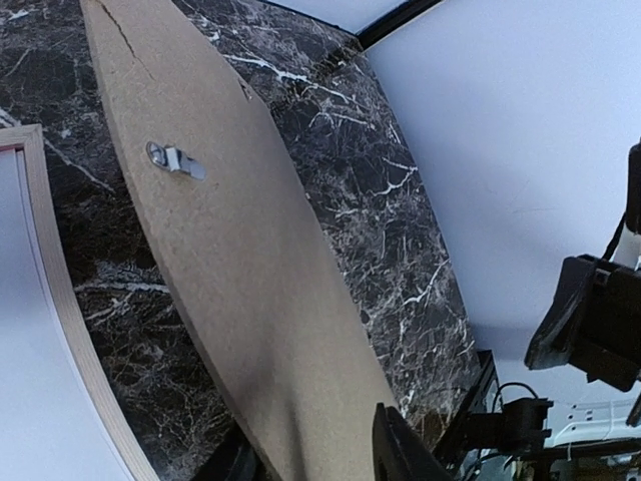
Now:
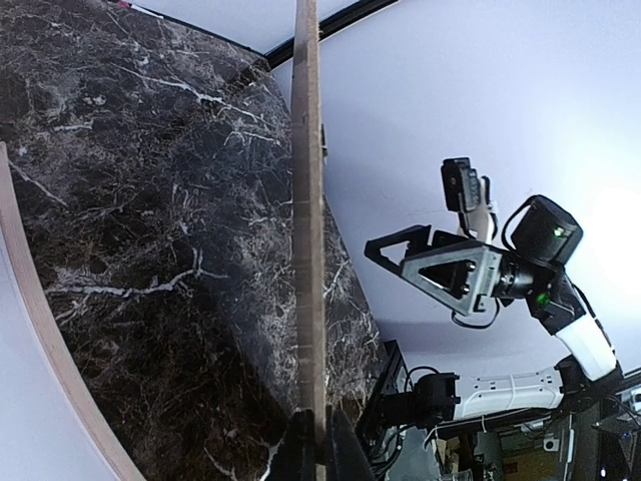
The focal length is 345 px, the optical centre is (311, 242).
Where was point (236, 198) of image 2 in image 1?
[322, 187]
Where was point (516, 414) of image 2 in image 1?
[606, 444]
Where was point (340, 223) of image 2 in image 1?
[440, 218]
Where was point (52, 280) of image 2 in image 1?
[90, 274]
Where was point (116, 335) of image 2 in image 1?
[162, 339]
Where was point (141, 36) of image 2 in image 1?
[210, 12]
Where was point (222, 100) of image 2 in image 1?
[307, 79]
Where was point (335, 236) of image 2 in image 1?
[434, 233]
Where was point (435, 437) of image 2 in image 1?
[516, 459]
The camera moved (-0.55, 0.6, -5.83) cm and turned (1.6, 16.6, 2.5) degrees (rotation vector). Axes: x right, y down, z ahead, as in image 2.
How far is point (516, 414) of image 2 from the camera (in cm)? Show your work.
Same point in image 1: (606, 444)
Lens distortion: too large to triangulate
Estimated depth ≈ 65.9 cm
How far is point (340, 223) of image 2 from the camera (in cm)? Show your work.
Same point in image 1: (440, 218)
Lens distortion: small
Corrected for the turn = (440, 218) rotated by (-1.6, -16.6, -2.5) degrees = (334, 226)
Shift in x = 334 - 340 = -6 px, too small to triangulate
Estimated depth ≈ 76.7 cm
